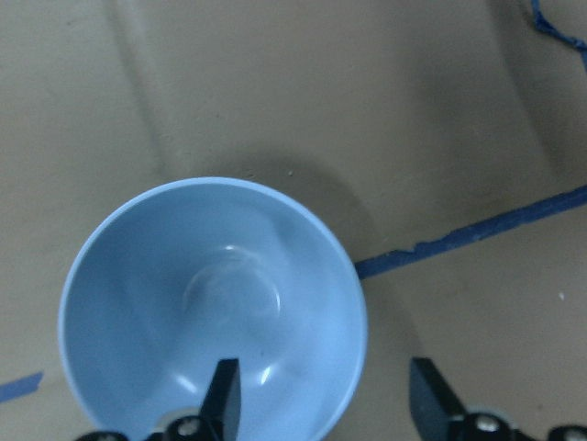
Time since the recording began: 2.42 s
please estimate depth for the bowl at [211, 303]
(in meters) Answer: 0.238 metres
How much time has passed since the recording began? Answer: 2.42 s
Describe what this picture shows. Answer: A wrist or gripper camera looks down at an empty light blue bowl on a greyish-brown surface marked with dark blue strips, with black gripper fingers at the bottom edge.
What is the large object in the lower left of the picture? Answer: A light blue bowl
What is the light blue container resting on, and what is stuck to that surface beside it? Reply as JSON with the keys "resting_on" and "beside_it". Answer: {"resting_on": "greyish-brown flat surface", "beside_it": "strip of dark blue tape"}
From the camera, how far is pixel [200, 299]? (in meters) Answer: 0.238 metres
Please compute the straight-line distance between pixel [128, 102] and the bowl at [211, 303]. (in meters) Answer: 0.125 metres
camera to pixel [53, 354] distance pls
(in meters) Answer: 0.248 metres
